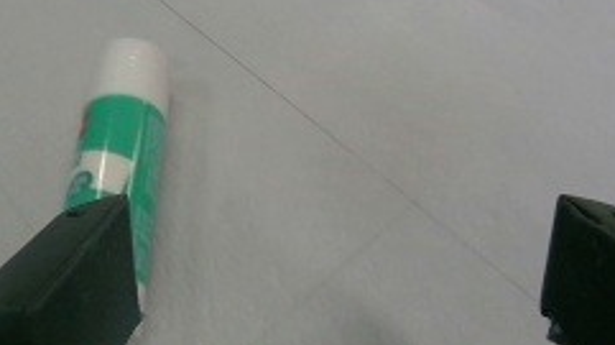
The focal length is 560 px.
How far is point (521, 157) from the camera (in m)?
0.179
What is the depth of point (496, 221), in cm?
16.7
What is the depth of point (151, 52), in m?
0.181
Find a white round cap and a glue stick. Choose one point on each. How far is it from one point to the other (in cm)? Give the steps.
White round cap: at (131, 75), depth ~ 17.2 cm
Glue stick: at (121, 144), depth ~ 15.7 cm
Difference across the image ~ 2.3 cm
Depth difference = 17.2 - 15.7 = 1.5 cm
Straight-line distance = sqrt(difference across the image**2 + depth difference**2) = sqrt(2.3**2 + 1.5**2) = 2.7 cm
